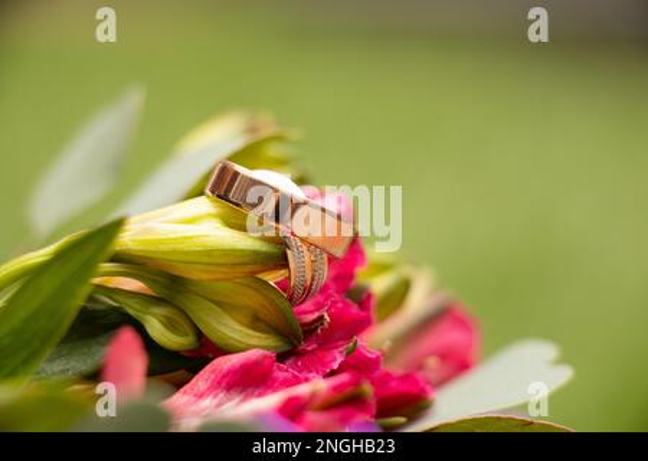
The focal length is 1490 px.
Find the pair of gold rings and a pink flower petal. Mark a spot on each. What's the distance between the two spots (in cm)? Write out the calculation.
Pair of gold rings: at (288, 222), depth: about 20.9 cm
Pink flower petal: at (232, 382), depth: about 20.4 cm
Gap in the image plane: about 2.3 cm
Depth gap = 20.9 - 20.4 = 0.5 cm
Straight-line distance = sqrt(gap in the image plane^2 + depth gap^2) = sqrt(2.3^2 + 0.5^2) = 2.4 cm
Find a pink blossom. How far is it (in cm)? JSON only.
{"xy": [439, 347], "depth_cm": 29.5}
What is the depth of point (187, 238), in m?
0.211
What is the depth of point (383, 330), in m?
0.295
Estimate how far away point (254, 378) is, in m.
0.205
